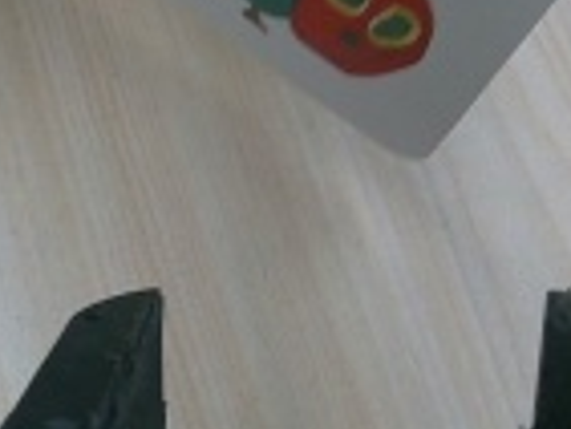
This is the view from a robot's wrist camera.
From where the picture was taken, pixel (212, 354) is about 212 mm away.
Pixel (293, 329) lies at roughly 216 mm from the camera.
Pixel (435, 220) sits 229 mm from the camera.
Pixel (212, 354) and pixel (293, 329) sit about 21 mm from each other.
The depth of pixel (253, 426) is 208 mm.
